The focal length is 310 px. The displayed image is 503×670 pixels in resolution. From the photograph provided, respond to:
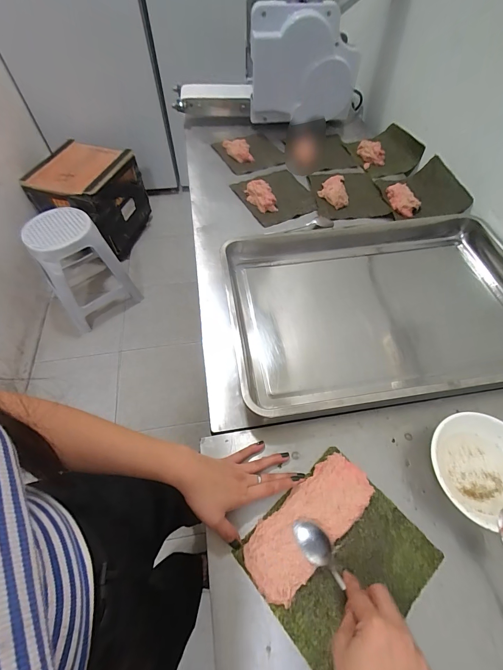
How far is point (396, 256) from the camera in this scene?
689mm

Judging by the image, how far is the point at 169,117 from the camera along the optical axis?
63.70 inches

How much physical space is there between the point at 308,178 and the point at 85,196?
1.17 meters

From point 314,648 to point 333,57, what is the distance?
3.760 feet

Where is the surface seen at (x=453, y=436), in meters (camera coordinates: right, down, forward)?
(0.300, 0.150, 0.453)

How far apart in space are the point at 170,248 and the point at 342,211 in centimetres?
125.6

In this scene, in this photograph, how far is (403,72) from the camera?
37.46 inches

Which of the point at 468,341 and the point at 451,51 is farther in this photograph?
the point at 451,51

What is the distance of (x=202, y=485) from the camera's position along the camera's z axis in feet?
1.22

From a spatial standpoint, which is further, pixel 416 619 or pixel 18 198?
pixel 18 198

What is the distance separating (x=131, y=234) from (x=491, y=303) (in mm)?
1660

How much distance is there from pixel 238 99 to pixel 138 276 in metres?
1.02

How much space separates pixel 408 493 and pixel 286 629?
227mm

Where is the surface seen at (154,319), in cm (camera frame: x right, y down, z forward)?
(-48.8, -8.0, 153.1)

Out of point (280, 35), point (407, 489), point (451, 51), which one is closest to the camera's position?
point (407, 489)

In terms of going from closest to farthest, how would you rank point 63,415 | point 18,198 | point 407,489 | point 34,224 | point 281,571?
point 63,415
point 281,571
point 407,489
point 34,224
point 18,198

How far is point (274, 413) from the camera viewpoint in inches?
17.33

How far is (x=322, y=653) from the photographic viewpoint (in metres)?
0.34

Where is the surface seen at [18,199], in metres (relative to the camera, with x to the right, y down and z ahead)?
(-1.116, -0.648, 1.459)

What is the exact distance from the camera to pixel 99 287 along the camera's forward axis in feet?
5.42

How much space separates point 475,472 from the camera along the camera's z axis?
431 mm

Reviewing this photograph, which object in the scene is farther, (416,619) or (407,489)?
(407,489)

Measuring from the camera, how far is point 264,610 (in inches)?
14.08
